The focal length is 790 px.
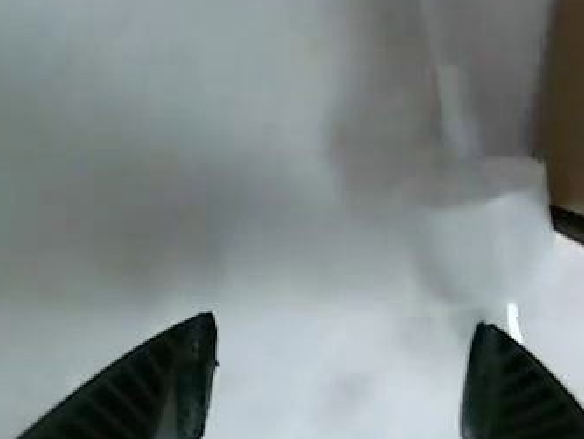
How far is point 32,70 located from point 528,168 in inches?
3.49

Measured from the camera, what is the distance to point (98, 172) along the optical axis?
13.4cm

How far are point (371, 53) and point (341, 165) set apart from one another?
20 mm

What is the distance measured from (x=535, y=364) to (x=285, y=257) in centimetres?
4.6

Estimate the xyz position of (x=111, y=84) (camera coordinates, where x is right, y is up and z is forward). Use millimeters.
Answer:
(-30, 23, 133)

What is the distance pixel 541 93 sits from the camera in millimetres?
145

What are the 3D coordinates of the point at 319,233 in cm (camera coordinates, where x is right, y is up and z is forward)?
(0.5, -0.3, 14.3)

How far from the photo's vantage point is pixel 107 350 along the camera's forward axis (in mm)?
139

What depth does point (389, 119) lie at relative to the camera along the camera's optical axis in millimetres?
143

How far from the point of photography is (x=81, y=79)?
0.132 meters

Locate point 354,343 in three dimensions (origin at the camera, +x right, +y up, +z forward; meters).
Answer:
(0.012, -0.023, 0.148)

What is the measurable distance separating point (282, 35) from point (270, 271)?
0.135 ft

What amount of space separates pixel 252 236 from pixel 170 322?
0.021m

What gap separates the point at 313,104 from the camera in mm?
140

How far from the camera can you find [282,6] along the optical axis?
0.136m

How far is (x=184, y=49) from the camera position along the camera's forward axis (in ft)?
0.440

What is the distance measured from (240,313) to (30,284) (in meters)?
0.037

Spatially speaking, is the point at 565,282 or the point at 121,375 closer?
the point at 121,375

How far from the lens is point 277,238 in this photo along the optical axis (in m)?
0.142
